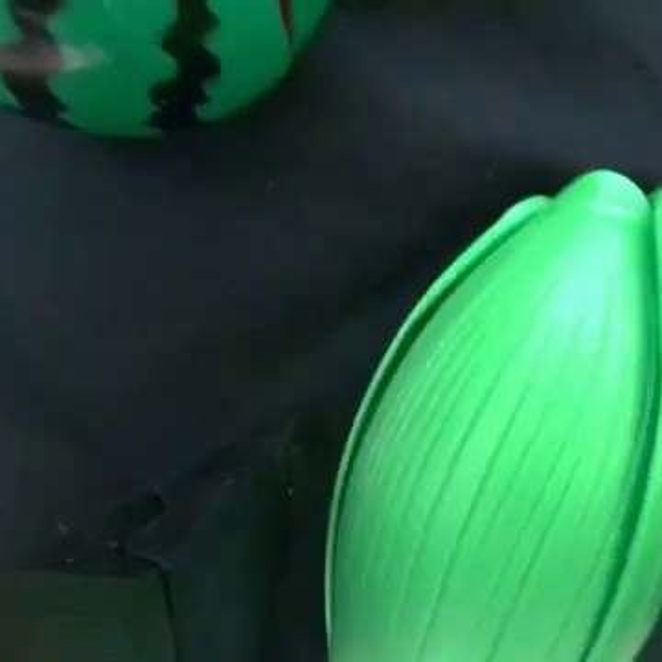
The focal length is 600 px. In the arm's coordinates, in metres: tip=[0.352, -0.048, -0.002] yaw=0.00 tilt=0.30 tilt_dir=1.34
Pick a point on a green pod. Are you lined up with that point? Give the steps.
Green pod: at (523, 475)
Spot straight below the gripper: (480, 438)
Offset right in the image ≈ 0.002 m
Offset up in the image ≈ 0.001 m
Image right, in the arm's axes = (cos(yaw), sin(yaw)) = (cos(0.00), sin(0.00)) = (1.000, 0.000)
Image up, in the arm's axes = (-sin(yaw), cos(yaw)) = (0.000, 1.000)
Move = offset right × image right + offset up × image up = 0.002 × (1.000, 0.000) + 0.001 × (0.000, 1.000) = (0.002, 0.001) m
Target = tip + move = (0.352, -0.048) + (0.002, 0.001) = (0.354, -0.047) m
Distance to move = √(0.002² + 0.001²) = 0.002 m
Lined up (within 0.02 m)? 0.002 < 0.02, so yes
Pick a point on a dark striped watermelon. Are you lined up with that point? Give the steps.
Dark striped watermelon: at (114, 67)
Spot straight below the gripper: (480, 438)
Offset right in the image ≈ -0.049 m
Offset up in the image ≈ 0.052 m
Image right, in the arm's axes = (cos(yaw), sin(yaw)) = (cos(0.00), sin(0.00)) = (1.000, 0.000)
Image up, in the arm's axes = (-sin(yaw), cos(yaw)) = (0.000, 1.000)
Move = offset right × image right + offset up × image up = -0.049 × (1.000, 0.000) + 0.052 × (0.000, 1.000) = (-0.049, 0.052) m
Target = tip + move = (0.352, -0.048) + (-0.049, 0.052) = (0.303, 0.004) m
Distance to move = √((-0.049)² + 0.052²) = 0.071 m
Lined up (within 0.02 m)? 0.071 ≥ 0.02, so no
